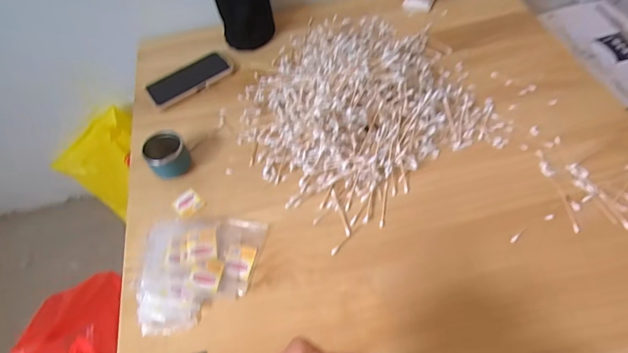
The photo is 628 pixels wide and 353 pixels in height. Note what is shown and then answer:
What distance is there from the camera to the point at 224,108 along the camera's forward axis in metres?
0.684

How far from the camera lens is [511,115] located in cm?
62.7

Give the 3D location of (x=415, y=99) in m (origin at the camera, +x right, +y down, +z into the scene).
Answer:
(0.152, -0.117, 0.594)

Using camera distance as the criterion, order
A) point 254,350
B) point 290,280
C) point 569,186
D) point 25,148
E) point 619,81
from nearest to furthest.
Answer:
point 254,350 < point 290,280 < point 569,186 < point 619,81 < point 25,148

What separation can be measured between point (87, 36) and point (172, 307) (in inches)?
31.66

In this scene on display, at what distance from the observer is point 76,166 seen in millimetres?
1022

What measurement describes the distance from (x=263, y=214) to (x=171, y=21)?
0.702 m

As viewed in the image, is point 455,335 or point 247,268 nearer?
point 455,335

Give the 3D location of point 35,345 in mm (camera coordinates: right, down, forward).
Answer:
(-465, 282, 606)

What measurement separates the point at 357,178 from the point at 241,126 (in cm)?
22.4

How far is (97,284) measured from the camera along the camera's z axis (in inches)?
27.62

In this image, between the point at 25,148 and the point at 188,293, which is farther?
the point at 25,148

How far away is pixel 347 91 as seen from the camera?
57.5 centimetres

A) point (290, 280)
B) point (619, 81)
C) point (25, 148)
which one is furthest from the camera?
point (25, 148)

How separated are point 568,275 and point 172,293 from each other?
485 millimetres

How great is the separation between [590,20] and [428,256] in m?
0.681

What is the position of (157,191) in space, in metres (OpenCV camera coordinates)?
(-0.247, 0.024, 0.584)

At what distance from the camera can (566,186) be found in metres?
0.547

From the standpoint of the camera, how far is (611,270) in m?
0.484

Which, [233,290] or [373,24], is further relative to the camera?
[373,24]

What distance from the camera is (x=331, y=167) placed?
1.896 ft

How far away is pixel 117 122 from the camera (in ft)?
3.006

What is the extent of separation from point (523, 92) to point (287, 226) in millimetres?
453
